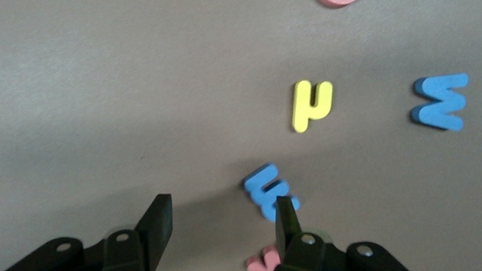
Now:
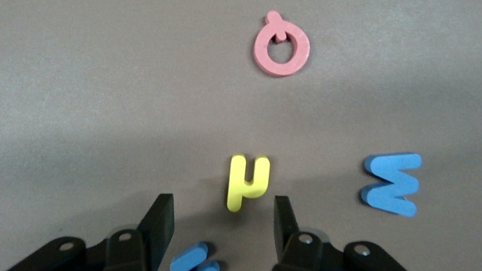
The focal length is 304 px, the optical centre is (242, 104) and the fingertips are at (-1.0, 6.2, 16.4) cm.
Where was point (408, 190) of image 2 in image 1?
[456, 107]
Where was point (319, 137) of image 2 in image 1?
[374, 63]
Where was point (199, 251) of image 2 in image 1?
[270, 168]
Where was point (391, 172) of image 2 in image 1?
[441, 90]
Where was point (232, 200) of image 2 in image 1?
[298, 122]
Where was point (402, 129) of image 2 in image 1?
[450, 51]
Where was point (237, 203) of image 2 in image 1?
[304, 124]
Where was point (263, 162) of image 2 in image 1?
[326, 87]
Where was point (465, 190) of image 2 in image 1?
out of view
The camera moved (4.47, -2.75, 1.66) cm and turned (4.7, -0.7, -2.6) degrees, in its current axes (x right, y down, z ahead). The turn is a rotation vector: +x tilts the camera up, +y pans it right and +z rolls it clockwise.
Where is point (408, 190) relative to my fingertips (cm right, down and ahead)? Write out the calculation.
In image 1: (456, 107)
Lens distortion: small
With the camera's turn undone = (456, 107) rotated by (-4.7, 0.7, 2.6) degrees = (462, 142)
Shift in x = 462 - 408 = 54 px
Pixels from centre = 462 - 242 = 220 px
Depth = (focal length × move right - pixels from centre × move ahead) / shift = (304 × 4.47 - 220 × 1.66) / 54 = (1358.88 - 365.2) / 54 = 993.68 / 54 = 18.4 cm
Right of the camera ≈ 10.2 cm
Down from the camera ≈ 5.3 cm
Offset = (right, down, depth) - fingertips = (10.2, 5.3, 18.4) - (-1.0, 6.2, 16.4) = (11.2, -0.9, 2.0) cm
Would the fingertips close on that exact spot? no
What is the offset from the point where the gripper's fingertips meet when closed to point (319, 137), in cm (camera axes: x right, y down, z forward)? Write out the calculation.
In image 1: (374, 63)
Lens distortion: small
With the camera's turn undone = (374, 63) rotated by (-4.7, 0.7, 2.6) degrees = (379, 94)
Shift in x = 379 - 319 = 60 px
Pixels from centre = 379 - 242 = 137 px
Depth = (focal length × move right - pixels from centre × move ahead) / shift = (304 × 4.47 - 137 × 1.66) / 60 = (1358.88 - 227.42) / 60 = 1131.46 / 60 = 18.9 cm
Right of the camera = (x - centre x) × depth / focal length = (319 - 242) × 18.9 / 304 = 4.8 cm
Down from the camera = (y - centre y) × depth / focal length = (137 - 104) × 18.9 / 304 = 2.1 cm
Offset = (right, down, depth) - fingertips = (4.8, 2.1, 18.9) - (-1.0, 6.2, 16.4) = (5.8, -4.1, 2.5) cm
Would the fingertips close on that exact spot? no
